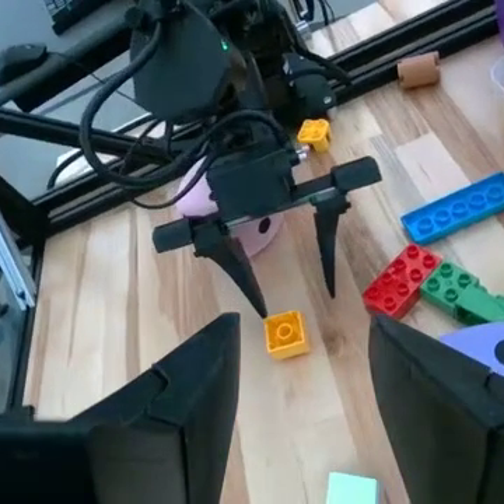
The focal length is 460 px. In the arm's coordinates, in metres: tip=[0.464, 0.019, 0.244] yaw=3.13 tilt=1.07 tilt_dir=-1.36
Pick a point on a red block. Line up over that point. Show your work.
Red block: pixel (392, 293)
Where the gripper would land: below the picture
Offset right in the picture ~ 0.008 m
Offset up in the picture ~ 0.149 m
Picture right, in the arm's axes = (cos(yaw), sin(yaw)) = (cos(3.13), sin(3.13)) = (-1.000, 0.012)
Picture up, in the arm's axes = (-sin(yaw), cos(yaw)) = (-0.012, -1.000)
Move = offset right * picture right + offset up * picture up = 0.008 * (-1.000, 0.012) + 0.149 * (-0.012, -1.000) = (-0.010, -0.149) m
Target = tip + move = (0.464, 0.019) + (-0.010, -0.149) = (0.454, -0.130) m
Distance to move = sqrt((-0.010)**2 + (-0.149)**2) = 0.149 m
Lined up before the move (within 0.02 m)? 0.149 >= 0.02, so no
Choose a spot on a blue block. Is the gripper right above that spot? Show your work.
Blue block: pixel (492, 195)
Where the gripper would land: below the picture
Offset right in the picture ~ 0.106 m
Offset up in the picture ~ 0.229 m
Picture right, in the arm's axes = (cos(yaw), sin(yaw)) = (cos(3.13), sin(3.13)) = (-1.000, 0.012)
Picture up, in the arm's axes = (-sin(yaw), cos(yaw)) = (-0.012, -1.000)
Move = offset right * picture right + offset up * picture up = 0.106 * (-1.000, 0.012) + 0.229 * (-0.012, -1.000) = (-0.109, -0.228) m
Target = tip + move = (0.464, 0.019) + (-0.109, -0.228) = (0.355, -0.209) m
Distance to move = sqrt((-0.109)**2 + (-0.228)**2) = 0.253 m
Lined up (within 0.02 m)? 0.253 >= 0.02, so no
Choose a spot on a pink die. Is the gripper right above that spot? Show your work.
Pink die: pixel (255, 233)
Where the gripper would land: below the picture
Offset right in the picture ~ -0.110 m
Offset up in the picture ~ 0.244 m
Picture right, in the arm's axes = (cos(yaw), sin(yaw)) = (cos(3.13), sin(3.13)) = (-1.000, 0.012)
Picture up, in the arm's axes = (-sin(yaw), cos(yaw)) = (-0.012, -1.000)
Move = offset right * picture right + offset up * picture up = -0.110 * (-1.000, 0.012) + 0.244 * (-0.012, -1.000) = (0.107, -0.245) m
Target = tip + move = (0.464, 0.019) + (0.107, -0.245) = (0.571, -0.226) m
Distance to move = sqrt(0.107**2 + (-0.245)**2) = 0.267 m
Lined up (within 0.02 m)? 0.267 >= 0.02, so no
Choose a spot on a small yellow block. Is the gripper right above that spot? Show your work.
Small yellow block: pixel (286, 336)
Where the gripper would land: below the picture
Offset right in the picture ~ -0.081 m
Offset up in the picture ~ 0.126 m
Picture right, in the arm's axes = (cos(yaw), sin(yaw)) = (cos(3.13), sin(3.13)) = (-1.000, 0.012)
Picture up, in the arm's axes = (-sin(yaw), cos(yaw)) = (-0.012, -1.000)
Move = offset right * picture right + offset up * picture up = -0.081 * (-1.000, 0.012) + 0.126 * (-0.012, -1.000) = (0.079, -0.127) m
Target = tip + move = (0.464, 0.019) + (0.079, -0.127) = (0.543, -0.108) m
Distance to move = sqrt(0.079**2 + (-0.127)**2) = 0.150 m
Lined up (within 0.02 m)? 0.150 >= 0.02, so no
